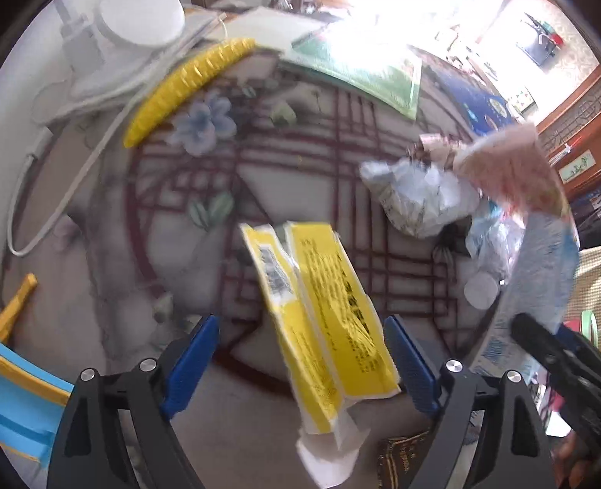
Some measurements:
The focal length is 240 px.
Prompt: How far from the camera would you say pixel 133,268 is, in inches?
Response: 5.7 inches

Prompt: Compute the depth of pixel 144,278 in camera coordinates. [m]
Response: 0.145 meters

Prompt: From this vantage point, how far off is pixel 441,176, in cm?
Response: 14.9 centimeters

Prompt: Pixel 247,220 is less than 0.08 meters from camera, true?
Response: no

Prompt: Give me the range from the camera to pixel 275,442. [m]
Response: 0.123 meters

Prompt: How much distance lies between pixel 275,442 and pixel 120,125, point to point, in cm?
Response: 33.2 centimeters

